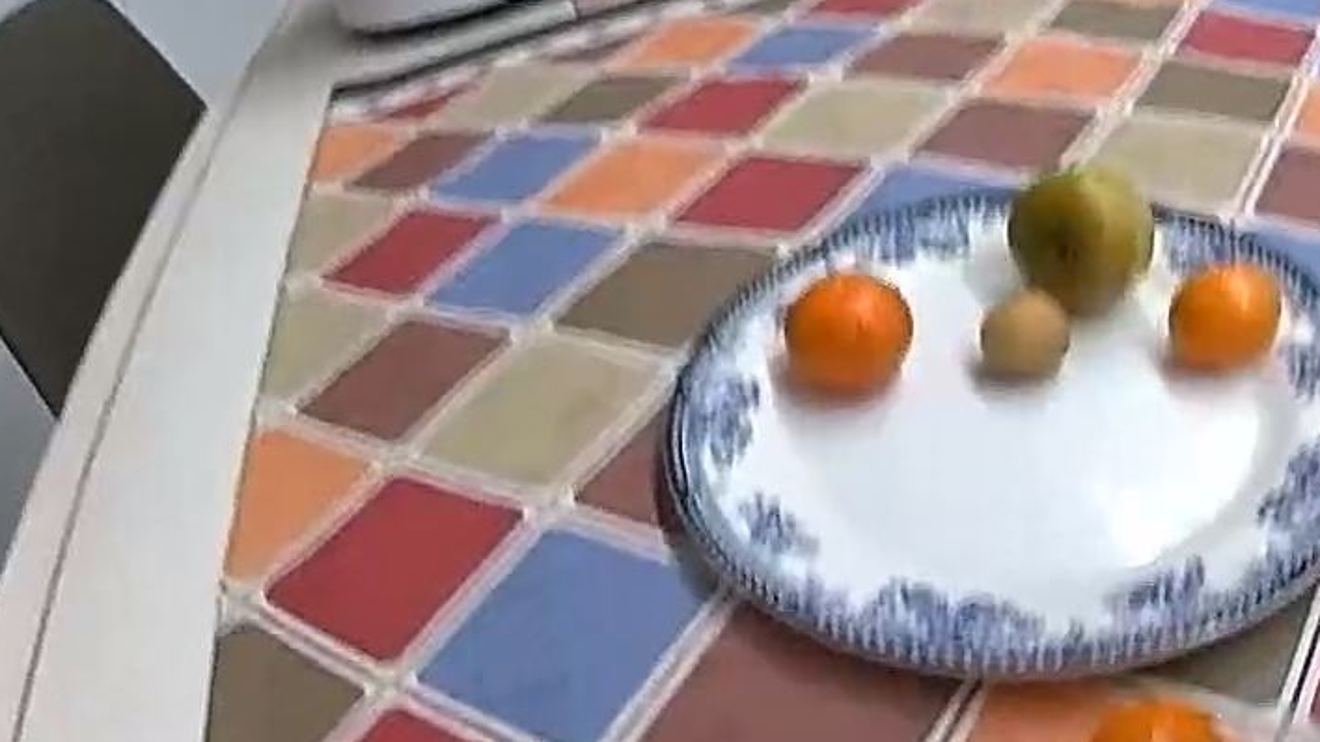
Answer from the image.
- In the wrist camera's frame, what's the left/right, up/down and forward/back translation from the large green fruit at pixel column 1084, row 224 to the tangerine at pixel column 845, row 334? (Unit: cm)
= left by 7.7, down by 3.8, back by 0.5
- From this view, does the tangerine appear wider than 6.5 cm?
= No
- Given a 3 cm finger opening, is the large green fruit at pixel column 1084, row 224 too wide?
= Yes
